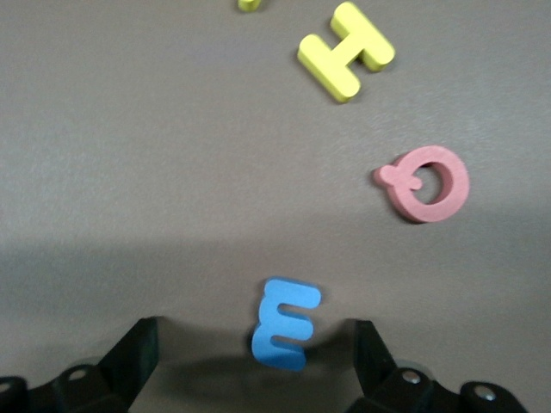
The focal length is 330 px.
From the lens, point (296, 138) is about 14.6 centimetres away.
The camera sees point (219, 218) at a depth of 14.5 centimetres.
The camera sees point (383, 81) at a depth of 14.7 centimetres.
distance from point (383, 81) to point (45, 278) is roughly 17.1 centimetres
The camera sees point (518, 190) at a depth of 14.9 centimetres.
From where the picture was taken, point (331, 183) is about 14.6 centimetres away.
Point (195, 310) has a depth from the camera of 14.5 centimetres.
